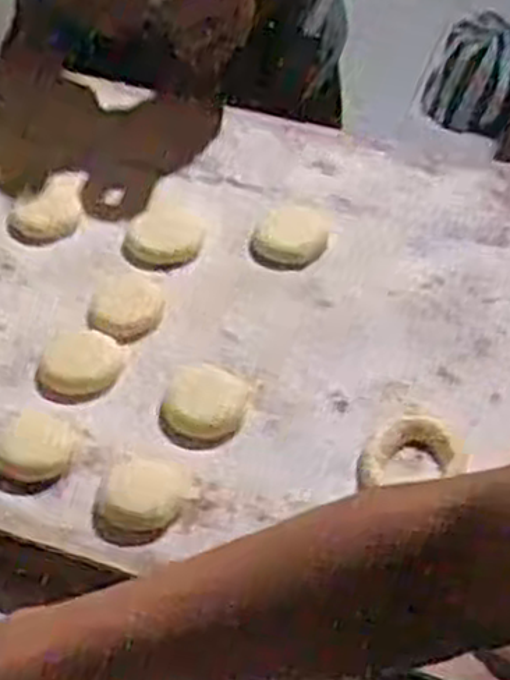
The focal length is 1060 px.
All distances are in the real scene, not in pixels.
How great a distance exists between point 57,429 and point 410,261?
0.931 feet

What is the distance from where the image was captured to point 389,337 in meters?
0.719

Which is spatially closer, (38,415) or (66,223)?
(38,415)

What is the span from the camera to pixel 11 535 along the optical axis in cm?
63.2

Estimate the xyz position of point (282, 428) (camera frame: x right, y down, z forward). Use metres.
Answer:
(0.017, 0.056, 0.669)

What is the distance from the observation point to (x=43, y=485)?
0.640m

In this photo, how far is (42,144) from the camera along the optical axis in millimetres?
948

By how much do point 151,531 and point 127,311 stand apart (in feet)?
0.580

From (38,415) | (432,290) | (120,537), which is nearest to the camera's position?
(120,537)

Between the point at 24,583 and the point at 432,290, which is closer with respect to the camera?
the point at 24,583

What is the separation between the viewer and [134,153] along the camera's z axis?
97.0 centimetres

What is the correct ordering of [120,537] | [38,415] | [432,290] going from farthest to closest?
[432,290] → [38,415] → [120,537]

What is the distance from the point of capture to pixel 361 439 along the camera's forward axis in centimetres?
66.3

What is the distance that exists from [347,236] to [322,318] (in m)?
0.084

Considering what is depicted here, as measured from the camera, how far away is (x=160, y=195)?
2.703 ft

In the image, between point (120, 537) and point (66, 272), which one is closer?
point (120, 537)

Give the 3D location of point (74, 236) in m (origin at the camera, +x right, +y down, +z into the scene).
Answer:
(-0.132, -0.075, 0.786)

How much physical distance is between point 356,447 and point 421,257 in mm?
184

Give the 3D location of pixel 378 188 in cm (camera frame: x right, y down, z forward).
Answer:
(9.3, -11.2, 83.0)

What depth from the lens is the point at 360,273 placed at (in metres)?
0.766

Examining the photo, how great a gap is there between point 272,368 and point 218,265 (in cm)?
10.4

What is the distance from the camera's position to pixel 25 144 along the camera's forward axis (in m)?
0.945
